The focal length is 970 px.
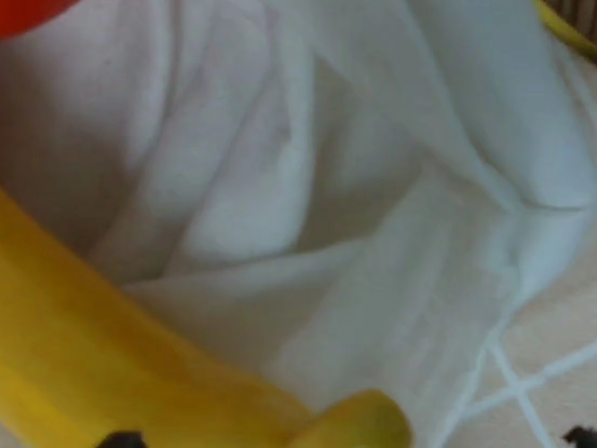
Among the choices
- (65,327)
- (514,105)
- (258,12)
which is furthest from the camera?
(258,12)

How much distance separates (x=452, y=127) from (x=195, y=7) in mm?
83

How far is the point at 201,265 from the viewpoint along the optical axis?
209 millimetres

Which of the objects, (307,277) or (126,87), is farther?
(126,87)

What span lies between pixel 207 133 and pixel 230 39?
21mm

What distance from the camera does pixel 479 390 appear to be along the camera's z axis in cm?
22.7

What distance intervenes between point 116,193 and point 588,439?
5.65 inches

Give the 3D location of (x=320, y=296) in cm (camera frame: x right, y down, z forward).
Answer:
(0.4, 1.4, 19.4)

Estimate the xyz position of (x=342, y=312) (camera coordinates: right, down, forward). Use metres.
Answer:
(0.009, 0.017, 0.190)

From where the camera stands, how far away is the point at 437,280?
181mm

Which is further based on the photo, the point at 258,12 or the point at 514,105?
the point at 258,12

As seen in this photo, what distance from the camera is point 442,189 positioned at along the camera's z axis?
0.184m

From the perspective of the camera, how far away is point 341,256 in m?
0.194

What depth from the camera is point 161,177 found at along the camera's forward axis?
22.2 centimetres

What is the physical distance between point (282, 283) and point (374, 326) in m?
0.023

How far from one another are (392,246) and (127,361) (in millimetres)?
54

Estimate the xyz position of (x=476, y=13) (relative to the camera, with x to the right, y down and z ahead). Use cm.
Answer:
(2.7, -3.2, 14.7)

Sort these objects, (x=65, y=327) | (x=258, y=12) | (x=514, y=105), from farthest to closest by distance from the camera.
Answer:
(x=258, y=12) → (x=65, y=327) → (x=514, y=105)

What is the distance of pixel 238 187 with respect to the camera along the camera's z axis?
0.205m

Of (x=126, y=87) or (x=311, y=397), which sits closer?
(x=311, y=397)

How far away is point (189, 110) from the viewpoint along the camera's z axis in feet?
0.731

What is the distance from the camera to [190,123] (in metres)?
0.221

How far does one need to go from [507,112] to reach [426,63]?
15 mm
